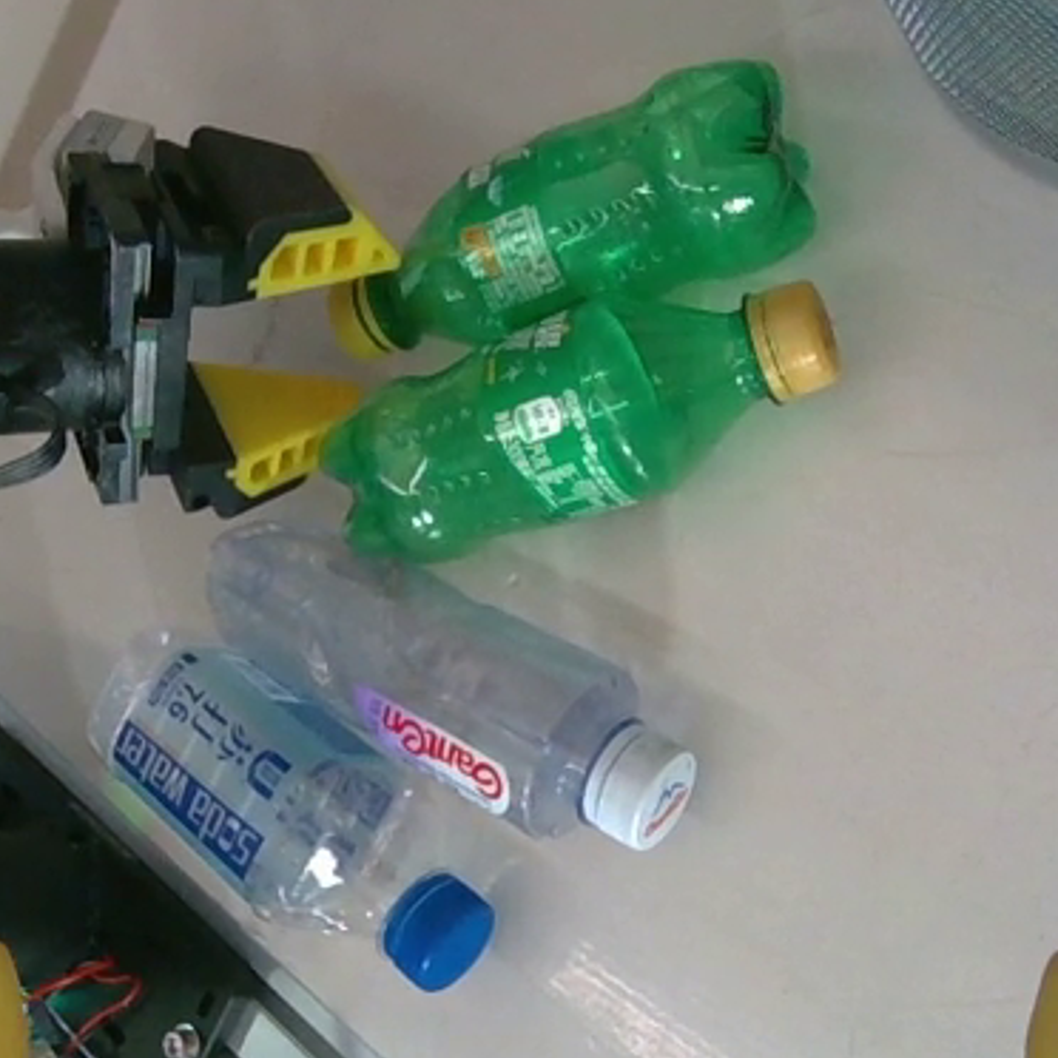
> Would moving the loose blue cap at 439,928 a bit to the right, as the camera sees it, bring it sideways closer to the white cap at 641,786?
yes
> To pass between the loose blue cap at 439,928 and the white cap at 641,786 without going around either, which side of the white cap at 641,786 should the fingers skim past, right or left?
left
